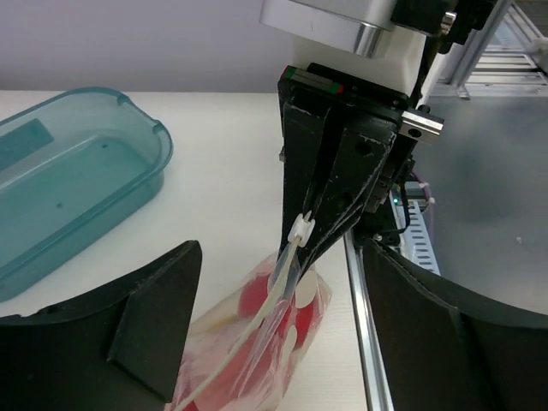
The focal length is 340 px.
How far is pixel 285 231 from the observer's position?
7.70 inches

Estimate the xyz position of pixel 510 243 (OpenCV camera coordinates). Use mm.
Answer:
(355, 57, 505)

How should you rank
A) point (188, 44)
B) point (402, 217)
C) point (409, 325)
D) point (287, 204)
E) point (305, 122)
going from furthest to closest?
point (188, 44), point (402, 217), point (287, 204), point (305, 122), point (409, 325)

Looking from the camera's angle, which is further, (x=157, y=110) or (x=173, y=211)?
(x=157, y=110)

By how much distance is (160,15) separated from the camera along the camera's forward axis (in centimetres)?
60.1

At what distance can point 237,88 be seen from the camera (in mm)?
730

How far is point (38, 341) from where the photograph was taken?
0.168ft

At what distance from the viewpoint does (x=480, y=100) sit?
0.700m

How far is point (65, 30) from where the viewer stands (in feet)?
2.017

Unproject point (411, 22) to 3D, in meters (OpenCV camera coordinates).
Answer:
(0.040, -0.056, 0.101)

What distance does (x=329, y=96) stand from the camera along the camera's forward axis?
15.1cm

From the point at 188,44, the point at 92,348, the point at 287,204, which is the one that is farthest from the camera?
the point at 188,44

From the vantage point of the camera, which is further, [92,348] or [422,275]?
[422,275]

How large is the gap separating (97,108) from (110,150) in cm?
7.3

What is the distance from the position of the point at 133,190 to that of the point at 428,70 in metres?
0.381

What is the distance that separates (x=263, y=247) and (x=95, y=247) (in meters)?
0.244

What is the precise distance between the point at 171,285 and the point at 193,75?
680 mm

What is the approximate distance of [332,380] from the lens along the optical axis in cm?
39.5

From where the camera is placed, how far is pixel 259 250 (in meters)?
0.489

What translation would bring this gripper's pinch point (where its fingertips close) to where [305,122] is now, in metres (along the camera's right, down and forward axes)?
(0.012, -0.058, 0.006)

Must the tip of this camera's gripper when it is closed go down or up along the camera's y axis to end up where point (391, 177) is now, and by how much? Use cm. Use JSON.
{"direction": "up", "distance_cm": 3.6}

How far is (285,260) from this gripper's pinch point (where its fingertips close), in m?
0.040

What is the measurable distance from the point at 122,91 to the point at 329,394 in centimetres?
70.1

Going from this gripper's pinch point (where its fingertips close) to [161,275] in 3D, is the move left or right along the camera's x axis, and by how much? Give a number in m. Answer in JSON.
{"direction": "left", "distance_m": 0.036}

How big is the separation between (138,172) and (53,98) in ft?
0.577

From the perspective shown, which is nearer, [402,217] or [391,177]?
[391,177]

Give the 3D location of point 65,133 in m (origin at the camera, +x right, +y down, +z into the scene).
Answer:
(-0.365, -0.125, 0.567)
